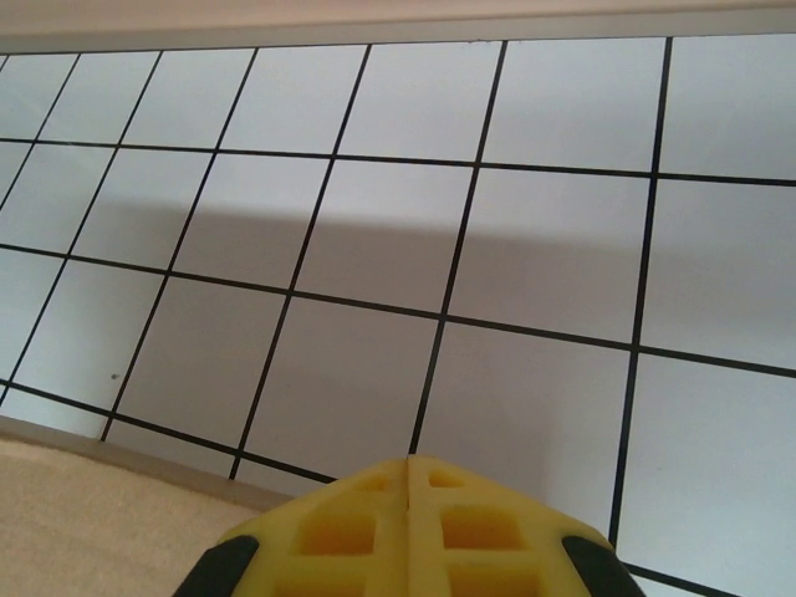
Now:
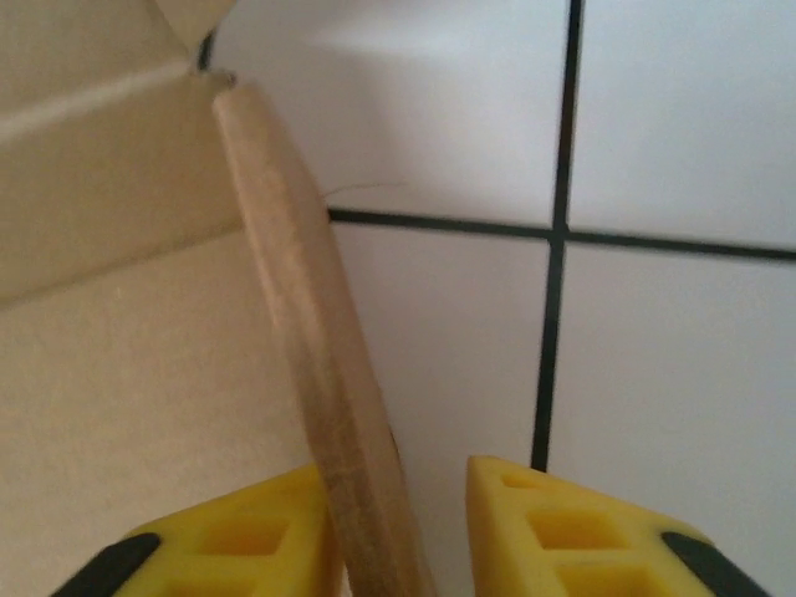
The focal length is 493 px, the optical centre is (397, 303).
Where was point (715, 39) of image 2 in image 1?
[705, 457]
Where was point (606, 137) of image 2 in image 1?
[639, 507]
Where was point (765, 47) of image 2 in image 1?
[733, 468]
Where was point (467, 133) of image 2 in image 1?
[561, 491]
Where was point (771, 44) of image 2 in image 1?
[737, 466]
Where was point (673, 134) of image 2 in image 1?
[678, 512]
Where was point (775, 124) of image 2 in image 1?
[738, 517]
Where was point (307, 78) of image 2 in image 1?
[475, 442]
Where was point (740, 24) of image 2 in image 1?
[719, 451]
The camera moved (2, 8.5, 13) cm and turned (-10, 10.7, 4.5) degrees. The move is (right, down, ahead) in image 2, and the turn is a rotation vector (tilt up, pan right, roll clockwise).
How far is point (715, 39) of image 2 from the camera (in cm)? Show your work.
In image 1: (705, 457)
Lens distortion: small
With the camera's turn undone = (705, 457) rotated by (10, -10.7, -4.5) degrees = (588, 339)
Shift in y = 339 - 39 = 300 px
Pixels from centre = 339 - 303 = 36 px
Depth = (focal length * move down - pixels from centre * move ahead) / shift = (493 * 8.5 - 36 * 13) / 300 = (4190.5 - 468) / 300 = 3722.5 / 300 = 12.4 cm
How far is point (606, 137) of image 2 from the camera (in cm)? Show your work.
In image 1: (639, 507)
Lens distortion: small
With the camera's turn undone = (639, 507) rotated by (10, -10.7, -4.5) degrees = (534, 388)
Shift in y = 388 - 137 = 251 px
Pixels from centre = 388 - 303 = 85 px
Depth = (focal length * move down - pixels from centre * move ahead) / shift = (493 * 8.5 - 85 * 13) / 251 = (4190.5 - 1105) / 251 = 3085.5 / 251 = 12.3 cm
